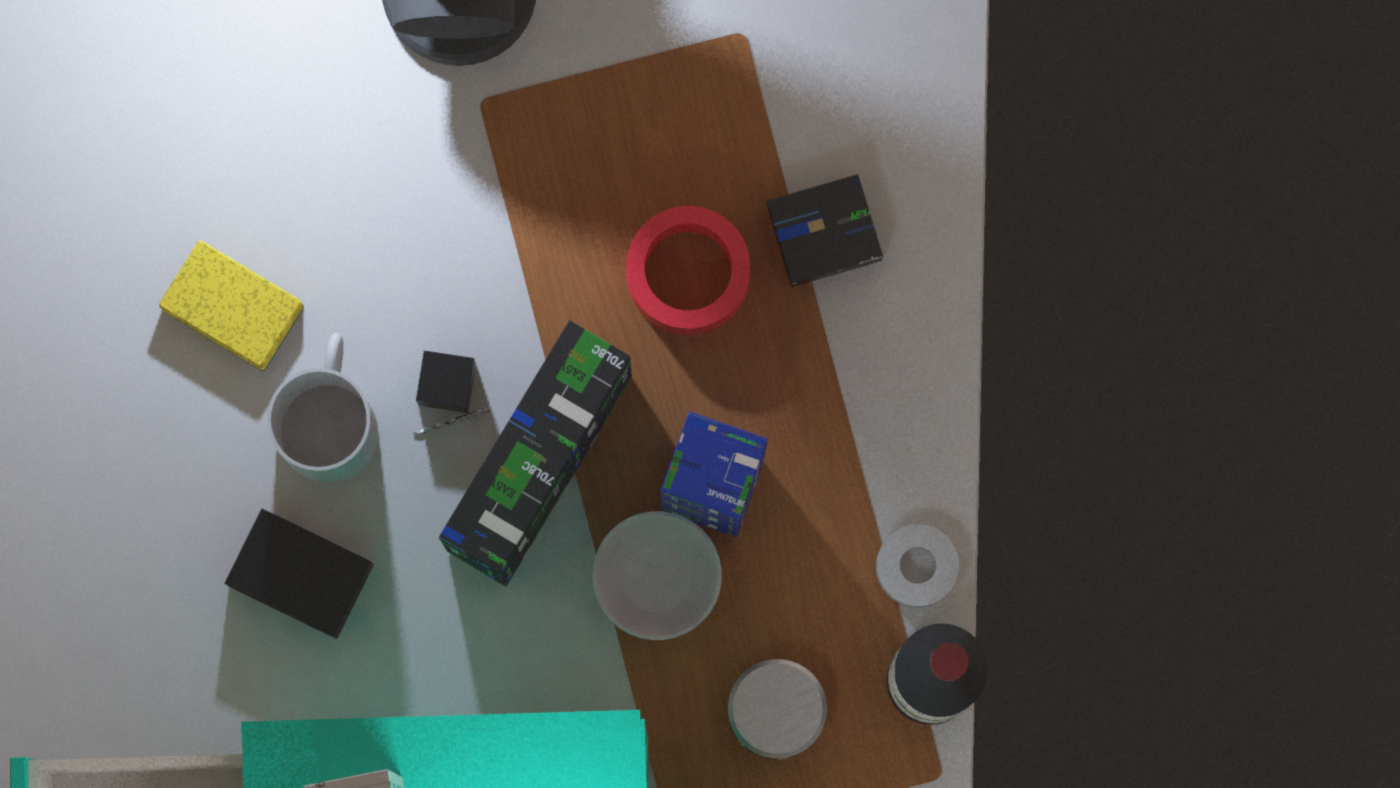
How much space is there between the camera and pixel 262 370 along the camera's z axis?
4.13m

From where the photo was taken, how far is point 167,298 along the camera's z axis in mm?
4110

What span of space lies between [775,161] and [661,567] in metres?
0.37

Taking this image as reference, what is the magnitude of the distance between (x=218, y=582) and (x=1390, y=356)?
1340 mm

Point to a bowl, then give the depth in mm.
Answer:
(657, 575), 4111 mm

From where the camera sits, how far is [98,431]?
4129 mm

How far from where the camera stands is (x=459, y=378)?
13.421 ft

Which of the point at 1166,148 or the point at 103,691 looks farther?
the point at 1166,148

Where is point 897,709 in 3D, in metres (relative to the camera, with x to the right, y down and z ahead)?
(0.171, 0.273, 4.101)

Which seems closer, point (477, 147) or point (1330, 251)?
point (477, 147)

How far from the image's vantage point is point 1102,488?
4.81m

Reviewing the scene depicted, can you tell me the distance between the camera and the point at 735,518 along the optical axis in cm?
393.9

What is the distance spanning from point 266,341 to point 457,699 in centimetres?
35.1

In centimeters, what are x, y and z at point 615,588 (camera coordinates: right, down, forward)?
(-7.3, 16.8, 410.2)

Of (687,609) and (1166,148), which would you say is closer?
(687,609)

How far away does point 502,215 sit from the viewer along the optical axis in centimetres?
415.1

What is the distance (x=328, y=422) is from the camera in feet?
13.54

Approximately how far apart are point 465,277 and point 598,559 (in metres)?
0.28
